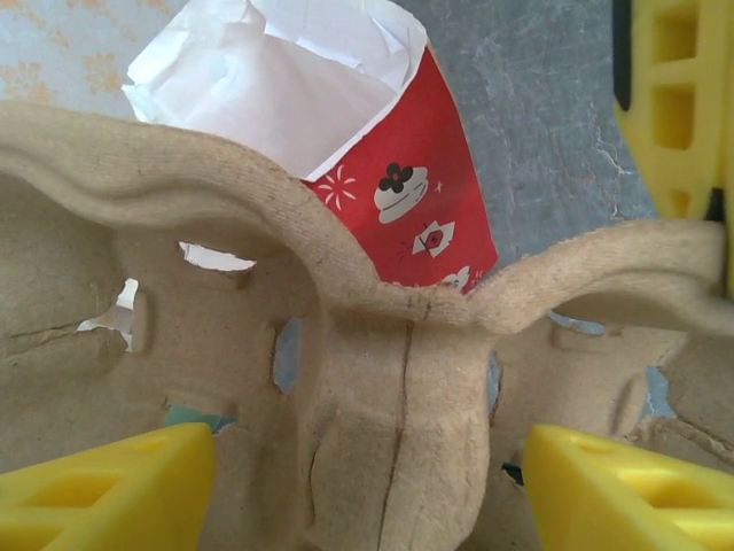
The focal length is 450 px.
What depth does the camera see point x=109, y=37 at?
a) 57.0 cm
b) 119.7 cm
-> a) 57.0 cm
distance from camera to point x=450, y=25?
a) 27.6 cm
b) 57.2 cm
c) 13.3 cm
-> b) 57.2 cm
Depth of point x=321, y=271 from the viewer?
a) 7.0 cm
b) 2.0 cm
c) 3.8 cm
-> a) 7.0 cm
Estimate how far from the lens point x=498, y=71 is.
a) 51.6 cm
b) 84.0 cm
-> a) 51.6 cm
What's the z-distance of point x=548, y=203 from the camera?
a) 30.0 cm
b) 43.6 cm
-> b) 43.6 cm
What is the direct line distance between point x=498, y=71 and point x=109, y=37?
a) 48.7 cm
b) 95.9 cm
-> a) 48.7 cm
